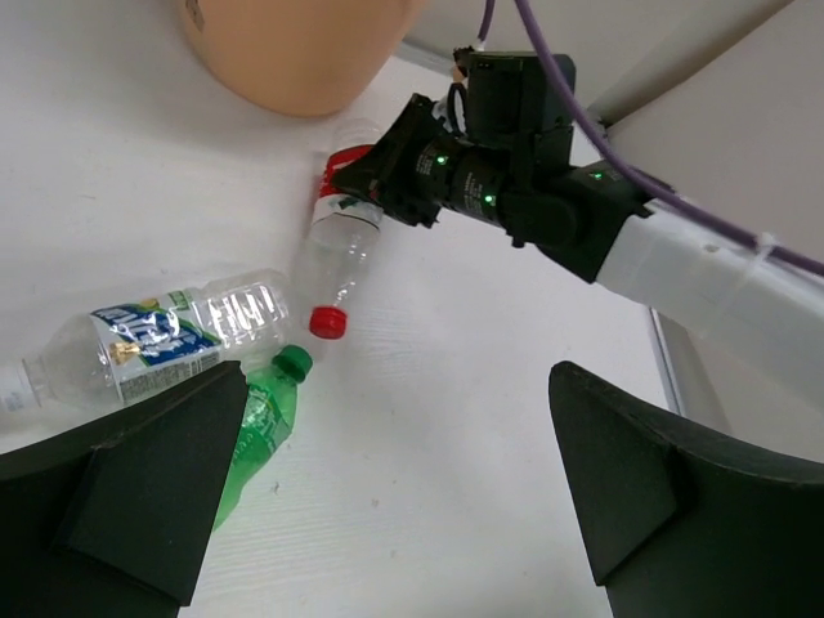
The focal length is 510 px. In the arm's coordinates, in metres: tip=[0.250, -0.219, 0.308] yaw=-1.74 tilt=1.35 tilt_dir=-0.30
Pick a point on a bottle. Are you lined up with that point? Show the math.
Bottle: at (267, 424)
Where the gripper would land if lowered straight down: (211, 477)
Gap right in the image ≈ 0.025 m
Gap up in the image ≈ 0.033 m
Image right, in the arm's axes = (cos(yaw), sin(yaw)) = (cos(-1.74), sin(-1.74)) = (-0.168, -0.986)
Image up, in the arm's axes = (-sin(yaw), cos(yaw)) = (0.986, -0.168)
Move = gap right · image right + gap up · image up = 0.025 · (-0.168, -0.986) + 0.033 · (0.986, -0.168) = (0.028, -0.030) m
Goal = tip + move = (0.250, -0.219) + (0.028, -0.030) = (0.278, -0.249) m
Distance to move = √(0.028² + (-0.030)²) = 0.041 m
Lined up (within 0.02 m)? 0.041 ≥ 0.02, so no
